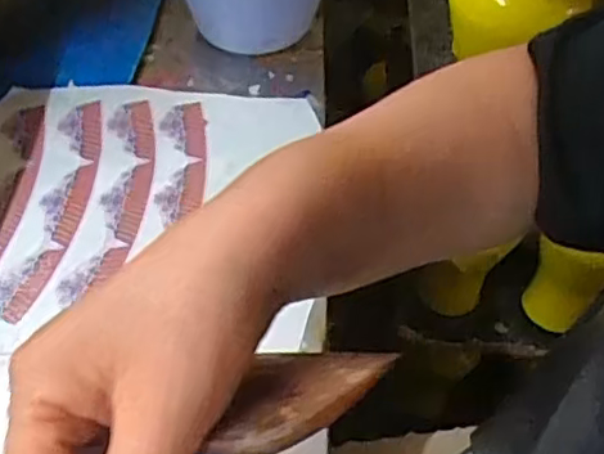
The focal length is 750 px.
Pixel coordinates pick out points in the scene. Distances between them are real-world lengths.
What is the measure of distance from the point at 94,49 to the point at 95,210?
0.587 feet

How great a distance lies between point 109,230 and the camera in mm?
516

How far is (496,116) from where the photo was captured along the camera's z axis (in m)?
0.340

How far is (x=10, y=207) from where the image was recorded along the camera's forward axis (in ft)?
1.731

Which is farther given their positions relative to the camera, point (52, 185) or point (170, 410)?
point (52, 185)

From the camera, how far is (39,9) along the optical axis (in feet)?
2.028

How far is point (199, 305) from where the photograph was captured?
230 millimetres

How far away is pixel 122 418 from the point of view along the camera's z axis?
0.732 ft

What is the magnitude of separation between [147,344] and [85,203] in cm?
33.7

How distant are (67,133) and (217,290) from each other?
39.5 centimetres

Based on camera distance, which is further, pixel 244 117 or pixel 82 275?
pixel 244 117

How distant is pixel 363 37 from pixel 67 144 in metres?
0.895

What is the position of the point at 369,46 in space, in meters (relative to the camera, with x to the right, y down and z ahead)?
(0.126, -0.338, 1.415)

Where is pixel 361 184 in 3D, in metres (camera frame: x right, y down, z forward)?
(0.022, -0.016, 0.280)

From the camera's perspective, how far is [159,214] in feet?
1.726

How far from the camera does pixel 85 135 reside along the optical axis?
0.580m

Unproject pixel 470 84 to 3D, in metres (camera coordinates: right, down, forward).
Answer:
(0.079, -0.067, 0.356)

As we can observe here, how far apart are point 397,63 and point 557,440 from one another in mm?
1307

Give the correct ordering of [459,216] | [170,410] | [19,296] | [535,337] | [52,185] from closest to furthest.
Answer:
1. [170,410]
2. [459,216]
3. [19,296]
4. [52,185]
5. [535,337]

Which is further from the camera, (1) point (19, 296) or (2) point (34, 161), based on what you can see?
(2) point (34, 161)

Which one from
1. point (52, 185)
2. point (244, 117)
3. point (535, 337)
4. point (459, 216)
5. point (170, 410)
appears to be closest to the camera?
point (170, 410)

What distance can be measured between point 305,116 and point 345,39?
799mm

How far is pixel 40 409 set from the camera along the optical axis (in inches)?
8.87
